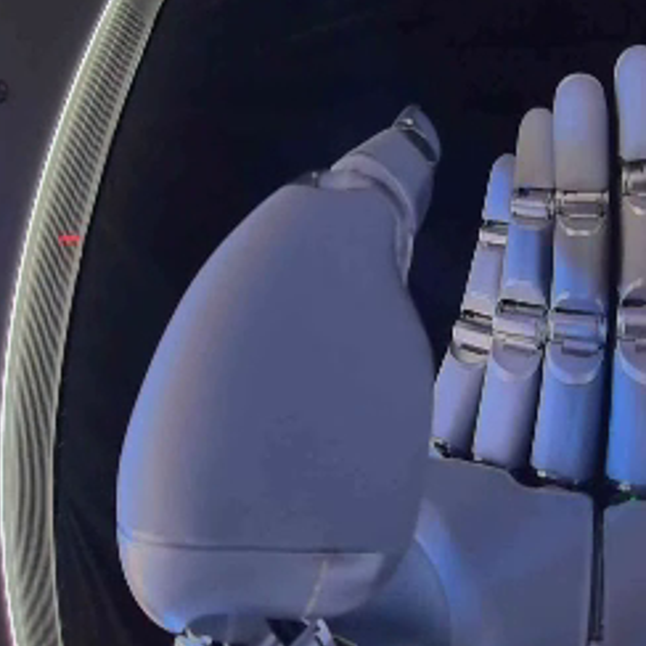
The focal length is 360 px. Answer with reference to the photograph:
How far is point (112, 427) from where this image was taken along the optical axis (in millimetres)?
969

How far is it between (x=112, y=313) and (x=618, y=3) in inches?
54.51

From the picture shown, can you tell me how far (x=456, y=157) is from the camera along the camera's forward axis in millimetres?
510

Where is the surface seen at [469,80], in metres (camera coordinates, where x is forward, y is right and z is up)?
(0.506, 0.239, 0.325)

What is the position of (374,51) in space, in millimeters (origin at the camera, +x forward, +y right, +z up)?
(616, 88, 426)

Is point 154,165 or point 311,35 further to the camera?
point 154,165

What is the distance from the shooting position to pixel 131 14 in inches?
49.85

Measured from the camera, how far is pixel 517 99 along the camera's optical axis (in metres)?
0.460

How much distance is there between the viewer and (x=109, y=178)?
1178 mm

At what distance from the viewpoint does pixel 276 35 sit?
78.0 centimetres

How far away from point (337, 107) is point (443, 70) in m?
0.215

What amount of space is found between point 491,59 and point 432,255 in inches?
11.71

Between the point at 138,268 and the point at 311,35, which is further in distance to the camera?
the point at 138,268

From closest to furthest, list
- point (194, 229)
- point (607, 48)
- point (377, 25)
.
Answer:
point (607, 48) → point (377, 25) → point (194, 229)

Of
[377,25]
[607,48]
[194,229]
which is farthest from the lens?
[194,229]

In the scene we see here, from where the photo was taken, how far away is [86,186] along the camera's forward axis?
1.206 metres

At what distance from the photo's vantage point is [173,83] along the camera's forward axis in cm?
102.8

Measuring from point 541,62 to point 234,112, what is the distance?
0.696 meters

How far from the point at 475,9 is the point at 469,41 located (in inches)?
2.56

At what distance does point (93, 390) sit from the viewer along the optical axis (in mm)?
1047

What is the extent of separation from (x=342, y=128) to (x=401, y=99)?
0.395ft

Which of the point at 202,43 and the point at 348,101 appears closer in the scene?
the point at 348,101

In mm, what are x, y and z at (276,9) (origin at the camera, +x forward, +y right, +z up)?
(799, -153, 646)
